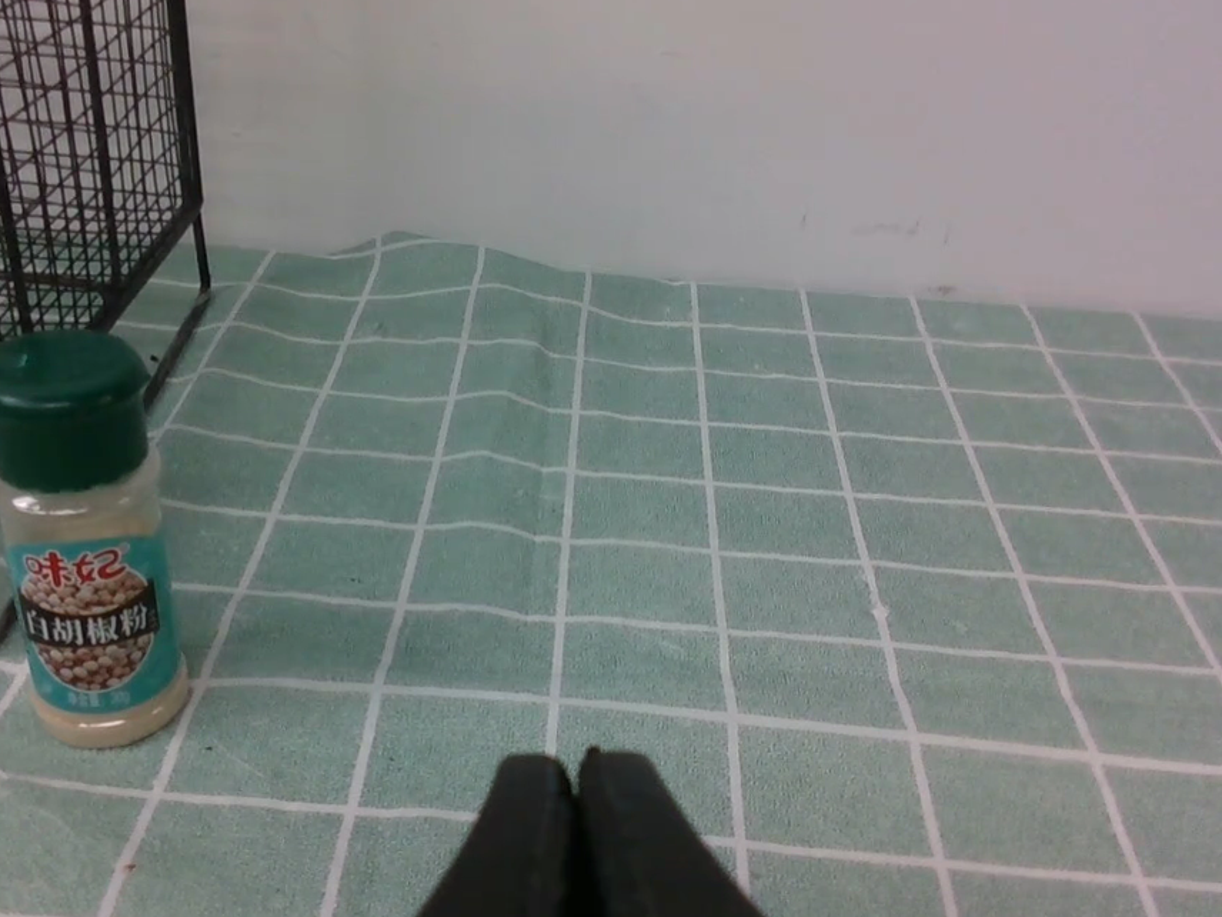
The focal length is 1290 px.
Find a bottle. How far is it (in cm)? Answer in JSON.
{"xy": [57, 382], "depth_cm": 28.5}
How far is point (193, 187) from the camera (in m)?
0.519
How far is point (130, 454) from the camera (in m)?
0.300
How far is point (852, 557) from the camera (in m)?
0.423
